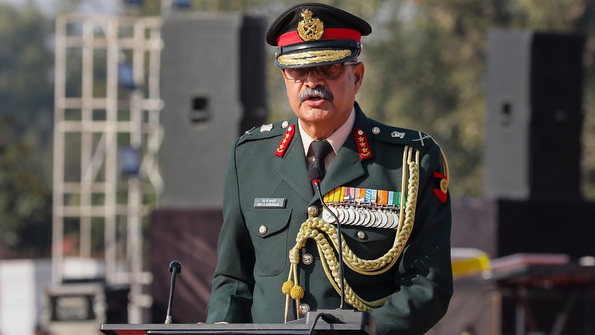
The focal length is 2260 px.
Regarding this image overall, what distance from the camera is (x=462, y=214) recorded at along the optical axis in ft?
73.7

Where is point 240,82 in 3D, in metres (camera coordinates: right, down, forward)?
(-0.50, -0.74, 19.78)

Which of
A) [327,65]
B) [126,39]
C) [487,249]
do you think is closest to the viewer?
[327,65]

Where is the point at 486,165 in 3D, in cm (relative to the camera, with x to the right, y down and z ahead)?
(200, -2, 2386)

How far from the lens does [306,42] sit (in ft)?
21.8

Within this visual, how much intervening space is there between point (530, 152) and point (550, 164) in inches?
10.9

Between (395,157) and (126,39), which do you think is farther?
(126,39)

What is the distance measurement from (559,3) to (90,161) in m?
11.4

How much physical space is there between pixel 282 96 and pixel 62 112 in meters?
21.4

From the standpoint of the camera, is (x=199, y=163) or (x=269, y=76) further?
(x=269, y=76)

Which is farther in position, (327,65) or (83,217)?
(83,217)

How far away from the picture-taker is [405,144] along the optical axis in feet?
22.5

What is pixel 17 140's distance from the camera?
55969 millimetres

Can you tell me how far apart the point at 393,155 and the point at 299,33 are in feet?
1.59

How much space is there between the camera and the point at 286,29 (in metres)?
6.85

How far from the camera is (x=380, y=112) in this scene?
51.6 m

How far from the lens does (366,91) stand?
5144 centimetres

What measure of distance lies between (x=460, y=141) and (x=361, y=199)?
44.6 metres

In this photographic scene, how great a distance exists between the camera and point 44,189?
183ft

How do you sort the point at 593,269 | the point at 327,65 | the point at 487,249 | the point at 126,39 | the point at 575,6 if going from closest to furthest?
the point at 327,65
the point at 593,269
the point at 487,249
the point at 126,39
the point at 575,6

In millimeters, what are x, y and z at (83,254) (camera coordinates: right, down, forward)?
(-3850, 1558, 40500)

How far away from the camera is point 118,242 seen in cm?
5247

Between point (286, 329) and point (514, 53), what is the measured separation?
17.8 m
